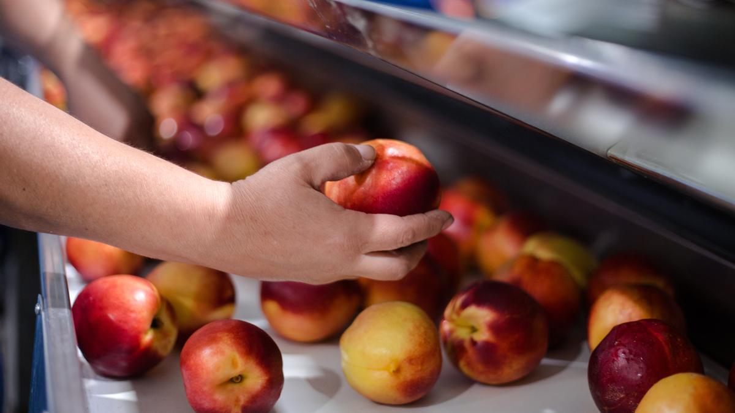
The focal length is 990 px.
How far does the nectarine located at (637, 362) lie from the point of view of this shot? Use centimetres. approximately 59.9 cm
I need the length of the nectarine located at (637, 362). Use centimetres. approximately 6.6 cm
